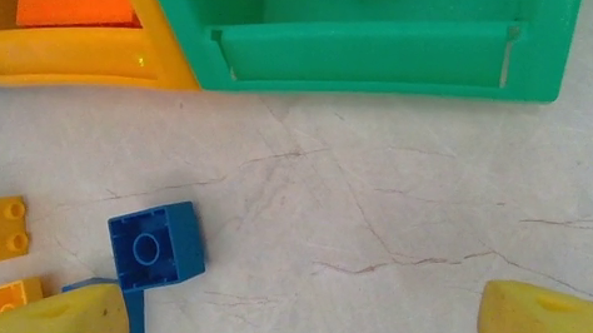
Should the robot move its gripper left or right to get away from the loose blue brick at (x=155, y=247)?
Answer: right
With respect to the image's vertical axis, is the green bin at (x=362, y=59) displaced down or up from the loose blue brick at (x=155, y=247)?
Answer: up
Moving the gripper left: does that take it toward the green bin at (x=362, y=59)?
Answer: nope
